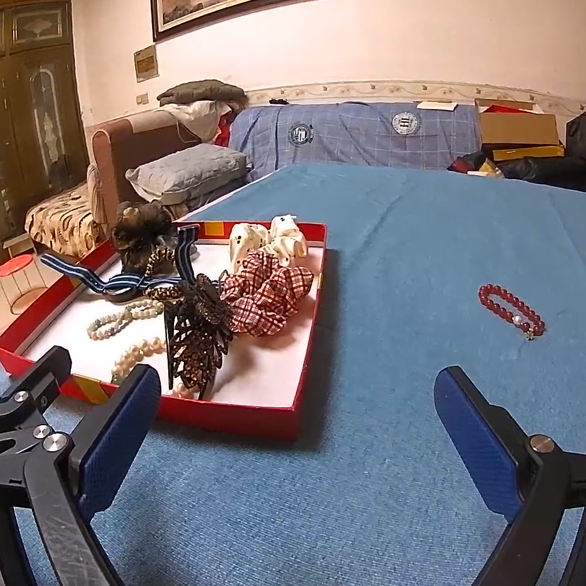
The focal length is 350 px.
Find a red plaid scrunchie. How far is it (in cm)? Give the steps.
Location: (263, 295)
Edge pixels: (221, 279), (296, 311)
Apparent size = sqrt((296 - 221)**2 + (311 - 279)**2) = 82 px
Physical size ~ 6.8 cm
Depth = focal length * physical size / apparent size = 350 * 6.8 / 82 = 29.0 cm
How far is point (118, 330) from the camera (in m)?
0.275
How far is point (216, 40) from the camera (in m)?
2.117
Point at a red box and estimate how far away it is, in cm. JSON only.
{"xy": [276, 419], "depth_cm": 18.1}
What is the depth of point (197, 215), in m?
0.541
